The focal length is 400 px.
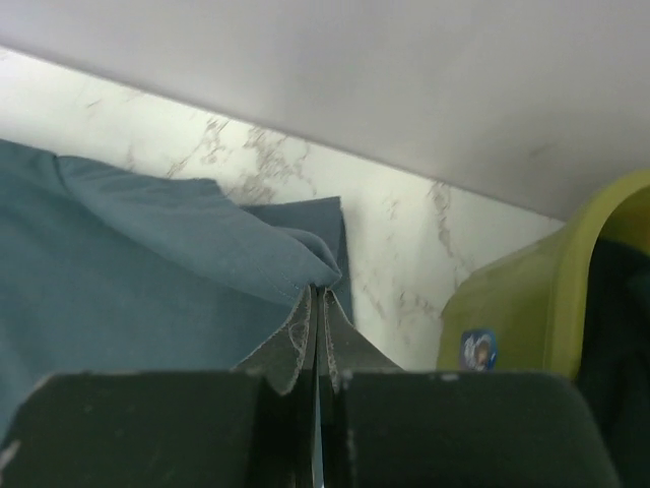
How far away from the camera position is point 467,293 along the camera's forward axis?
0.280m

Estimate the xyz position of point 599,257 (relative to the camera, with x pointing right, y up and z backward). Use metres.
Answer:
(0.117, -0.005, -0.166)

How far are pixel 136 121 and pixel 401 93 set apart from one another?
221 millimetres

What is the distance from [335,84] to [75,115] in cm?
22.1

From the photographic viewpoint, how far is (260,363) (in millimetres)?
83

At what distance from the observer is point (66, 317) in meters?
0.286

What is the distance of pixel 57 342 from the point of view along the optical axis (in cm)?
27.9

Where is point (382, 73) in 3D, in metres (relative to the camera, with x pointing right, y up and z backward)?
(0.039, 0.112, -0.258)

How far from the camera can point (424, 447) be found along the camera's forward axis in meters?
0.030

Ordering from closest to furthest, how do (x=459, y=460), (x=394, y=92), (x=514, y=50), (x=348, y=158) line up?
(x=459, y=460), (x=514, y=50), (x=394, y=92), (x=348, y=158)

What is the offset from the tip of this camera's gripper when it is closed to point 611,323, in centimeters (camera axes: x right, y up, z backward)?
(11.0, -0.9, 0.2)

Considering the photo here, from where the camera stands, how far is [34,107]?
12.78 inches

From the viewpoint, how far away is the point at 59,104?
0.328 m

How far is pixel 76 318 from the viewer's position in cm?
28.7

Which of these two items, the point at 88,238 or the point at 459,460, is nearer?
the point at 459,460

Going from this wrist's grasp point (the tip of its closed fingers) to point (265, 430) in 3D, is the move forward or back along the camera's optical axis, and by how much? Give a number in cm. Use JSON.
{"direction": "back", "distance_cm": 10.8}

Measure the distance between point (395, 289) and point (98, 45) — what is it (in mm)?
308

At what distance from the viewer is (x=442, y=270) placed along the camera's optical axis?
33.9cm

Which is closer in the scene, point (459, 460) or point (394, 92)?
point (459, 460)

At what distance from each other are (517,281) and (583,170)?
13.9cm

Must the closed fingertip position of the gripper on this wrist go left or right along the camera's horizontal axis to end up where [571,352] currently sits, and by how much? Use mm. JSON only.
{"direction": "right", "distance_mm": 98}

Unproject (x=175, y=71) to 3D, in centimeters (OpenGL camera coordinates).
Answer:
(-11.9, 13.9, -31.7)

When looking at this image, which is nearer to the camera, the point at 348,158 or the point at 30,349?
the point at 30,349

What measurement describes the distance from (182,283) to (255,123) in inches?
5.95

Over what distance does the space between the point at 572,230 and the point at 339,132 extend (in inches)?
8.06

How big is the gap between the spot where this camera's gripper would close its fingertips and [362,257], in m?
0.185

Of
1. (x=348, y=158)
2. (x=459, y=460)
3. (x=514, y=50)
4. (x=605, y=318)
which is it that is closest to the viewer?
(x=459, y=460)
